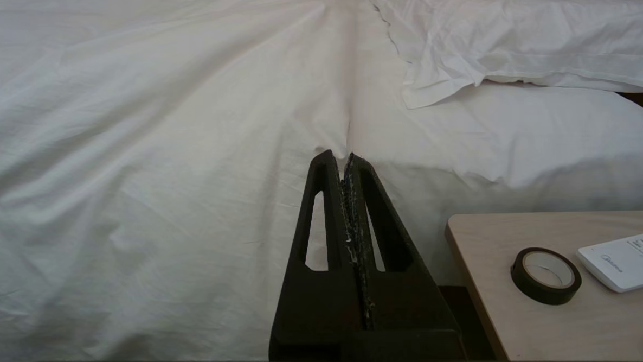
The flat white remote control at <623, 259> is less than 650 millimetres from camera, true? yes
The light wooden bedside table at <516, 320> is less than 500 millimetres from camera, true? yes
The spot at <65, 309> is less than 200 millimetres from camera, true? no
